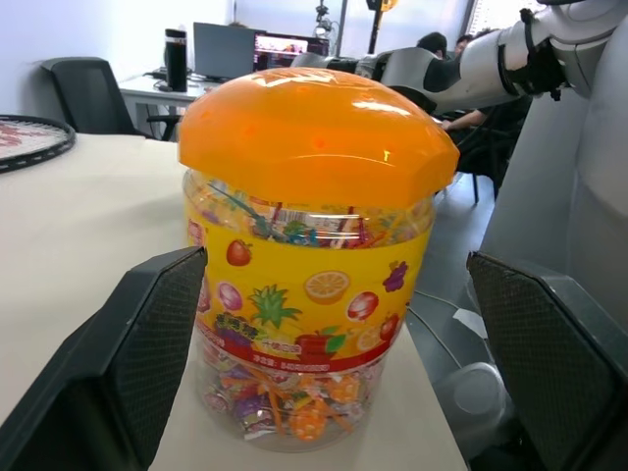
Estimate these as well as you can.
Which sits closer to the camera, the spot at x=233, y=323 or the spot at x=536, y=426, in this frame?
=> The spot at x=536, y=426.
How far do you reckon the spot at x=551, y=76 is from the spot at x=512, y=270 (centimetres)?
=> About 34.3 centimetres.
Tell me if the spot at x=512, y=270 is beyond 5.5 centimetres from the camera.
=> Yes.
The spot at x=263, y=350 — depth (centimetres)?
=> About 17.0 centimetres.
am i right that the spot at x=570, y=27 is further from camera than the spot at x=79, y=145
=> No.
